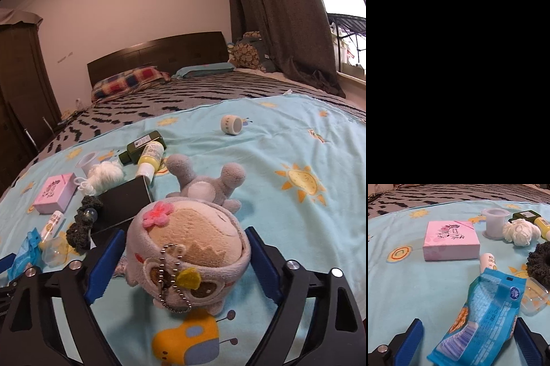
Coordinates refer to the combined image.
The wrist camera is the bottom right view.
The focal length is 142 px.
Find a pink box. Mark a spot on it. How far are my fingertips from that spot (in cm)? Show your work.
Where the fingertips would meet: pixel (468, 320), depth ≈ 13.1 cm
Pink box: pixel (451, 241), depth ≈ 17.8 cm
Forward = object depth − fingertip depth = 17.8 − 13.1 = 4.7 cm
Right of the fingertips ≈ -2.2 cm
Down from the fingertips ≈ -9.0 cm
Distance = √(forward² + right² + down²) = √(4.7² + (-2.2)² + (-9.0)²) = 10.4 cm
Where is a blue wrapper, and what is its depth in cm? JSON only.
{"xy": [484, 326], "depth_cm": 9.4}
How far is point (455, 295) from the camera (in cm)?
14.3
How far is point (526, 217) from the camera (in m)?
0.26
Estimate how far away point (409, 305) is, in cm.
13.3
